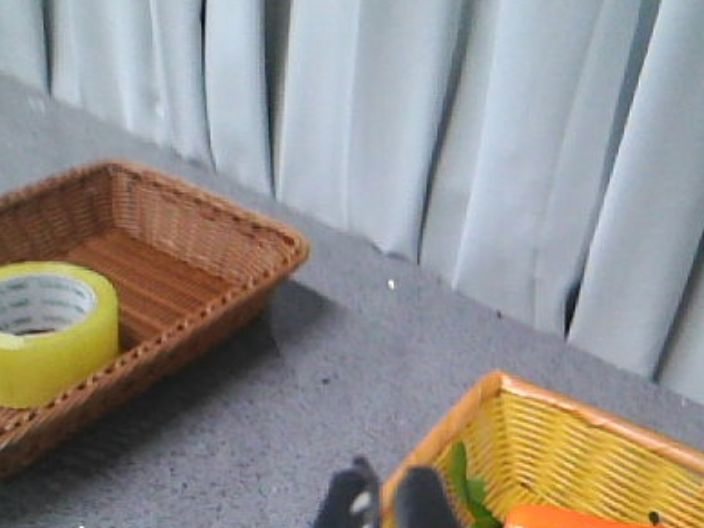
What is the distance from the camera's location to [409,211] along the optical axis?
0.82 metres

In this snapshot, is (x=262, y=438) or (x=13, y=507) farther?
(x=262, y=438)

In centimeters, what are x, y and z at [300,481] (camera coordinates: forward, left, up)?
(58.1, 3.4, -14.3)

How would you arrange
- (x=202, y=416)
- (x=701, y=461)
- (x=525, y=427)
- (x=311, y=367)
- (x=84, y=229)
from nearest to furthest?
(x=701, y=461)
(x=525, y=427)
(x=202, y=416)
(x=311, y=367)
(x=84, y=229)

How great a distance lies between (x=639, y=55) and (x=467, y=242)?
0.22m

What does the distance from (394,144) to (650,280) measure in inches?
9.98

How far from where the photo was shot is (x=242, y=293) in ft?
2.11

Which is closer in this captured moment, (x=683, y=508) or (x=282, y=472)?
(x=683, y=508)

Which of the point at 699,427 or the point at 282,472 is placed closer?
the point at 282,472

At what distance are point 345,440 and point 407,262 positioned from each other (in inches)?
10.28

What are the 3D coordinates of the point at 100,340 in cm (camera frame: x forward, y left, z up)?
(60.7, 17.0, -5.2)

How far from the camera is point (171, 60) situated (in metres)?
0.91

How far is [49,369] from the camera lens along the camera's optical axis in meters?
0.58

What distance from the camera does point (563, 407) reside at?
0.57 m

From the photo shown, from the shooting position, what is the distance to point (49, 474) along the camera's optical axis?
1.854 ft

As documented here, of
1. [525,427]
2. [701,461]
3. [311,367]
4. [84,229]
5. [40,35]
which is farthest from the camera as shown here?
[40,35]

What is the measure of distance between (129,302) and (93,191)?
0.431 ft

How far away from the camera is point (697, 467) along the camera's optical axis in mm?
532

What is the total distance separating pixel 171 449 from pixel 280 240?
0.20 metres

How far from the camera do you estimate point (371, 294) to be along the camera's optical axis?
0.79 m

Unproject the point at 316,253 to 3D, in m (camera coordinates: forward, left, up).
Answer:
(0.837, 0.033, 0.010)

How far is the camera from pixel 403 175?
0.80 metres

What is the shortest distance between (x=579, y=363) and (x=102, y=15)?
624mm
